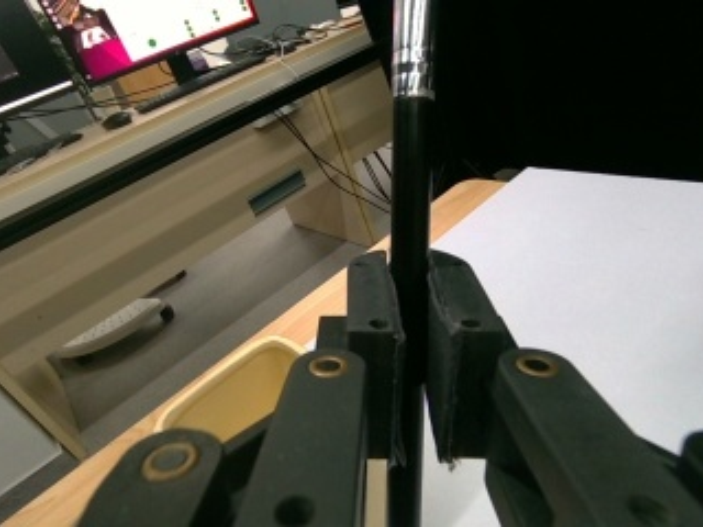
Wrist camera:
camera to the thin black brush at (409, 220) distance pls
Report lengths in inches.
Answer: That's 3.6 inches.
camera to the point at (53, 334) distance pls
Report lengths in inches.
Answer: That's 50.2 inches.
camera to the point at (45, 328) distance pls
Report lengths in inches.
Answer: That's 49.4 inches.
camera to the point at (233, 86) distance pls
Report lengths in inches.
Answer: That's 51.4 inches.
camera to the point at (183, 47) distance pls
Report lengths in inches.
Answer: That's 62.3 inches.
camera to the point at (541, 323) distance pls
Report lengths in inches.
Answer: That's 14.1 inches.
